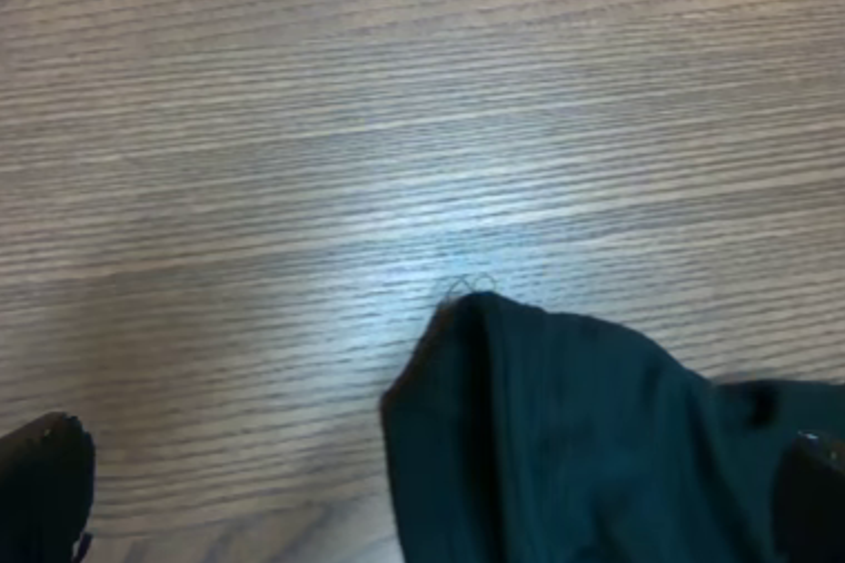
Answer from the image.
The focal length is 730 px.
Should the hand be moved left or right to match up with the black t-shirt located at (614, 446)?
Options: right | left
right
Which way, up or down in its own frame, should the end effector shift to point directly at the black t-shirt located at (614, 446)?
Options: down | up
down
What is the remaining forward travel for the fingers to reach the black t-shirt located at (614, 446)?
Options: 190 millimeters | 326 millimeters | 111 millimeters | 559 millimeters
111 millimeters
